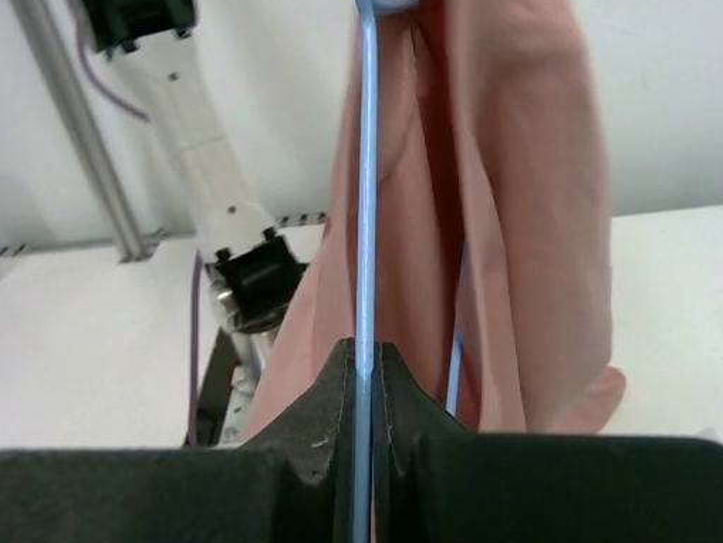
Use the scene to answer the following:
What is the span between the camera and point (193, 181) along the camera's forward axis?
479mm

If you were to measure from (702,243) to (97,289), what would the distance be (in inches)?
32.17

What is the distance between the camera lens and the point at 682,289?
63.5 cm

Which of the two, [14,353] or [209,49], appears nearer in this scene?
[14,353]

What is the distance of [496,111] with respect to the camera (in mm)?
207

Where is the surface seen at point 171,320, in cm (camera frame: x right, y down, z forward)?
(-24.1, 6.2, 71.0)

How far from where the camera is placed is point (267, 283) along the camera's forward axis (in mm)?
504

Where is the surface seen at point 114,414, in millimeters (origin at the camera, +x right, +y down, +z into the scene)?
(-260, 150, 588)

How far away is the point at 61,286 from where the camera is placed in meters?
0.811

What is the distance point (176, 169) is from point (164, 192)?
427mm

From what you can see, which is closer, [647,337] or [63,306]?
[647,337]

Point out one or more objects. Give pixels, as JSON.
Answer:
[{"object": "hanger", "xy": [365, 194]}]

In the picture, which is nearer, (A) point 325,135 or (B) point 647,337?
(B) point 647,337

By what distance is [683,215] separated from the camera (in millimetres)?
757

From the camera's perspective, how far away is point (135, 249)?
2.768ft

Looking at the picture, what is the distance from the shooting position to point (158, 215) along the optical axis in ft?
2.933

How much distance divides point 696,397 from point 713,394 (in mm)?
17

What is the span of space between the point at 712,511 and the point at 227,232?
0.484m
